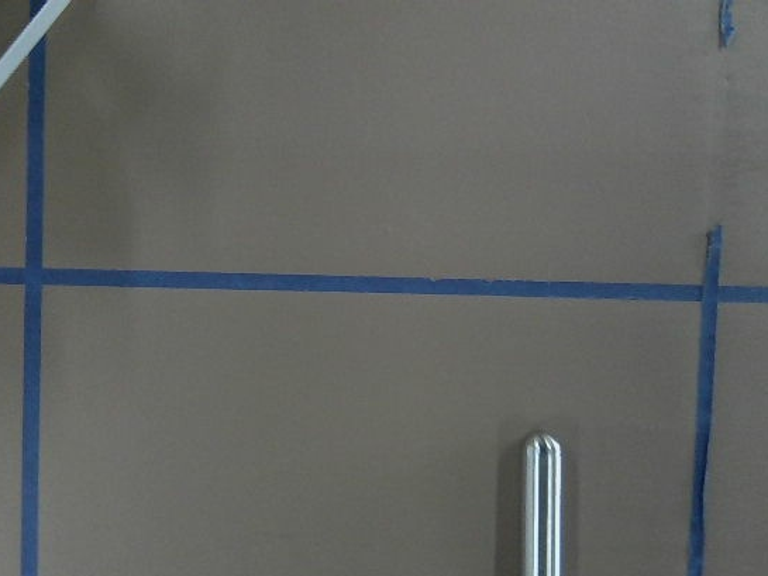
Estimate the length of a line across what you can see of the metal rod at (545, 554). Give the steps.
Physical span ~ 2.2 cm
Edge pixels: (526, 554), (561, 555)
Span in the image = sqrt((561 - 526)**2 + (555 - 554)**2) = 35 px
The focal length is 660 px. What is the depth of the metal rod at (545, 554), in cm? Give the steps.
Distance = focal length * physical span / span in the image = 660 * 2.2 / 35 = 41.5 cm
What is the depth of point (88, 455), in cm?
38.8
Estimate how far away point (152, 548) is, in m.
0.391
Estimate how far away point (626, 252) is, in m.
0.390
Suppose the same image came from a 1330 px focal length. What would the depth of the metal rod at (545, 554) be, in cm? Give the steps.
Distance = focal length * physical span / span in the image = 1330 * 2.2 / 35 = 83.6 cm
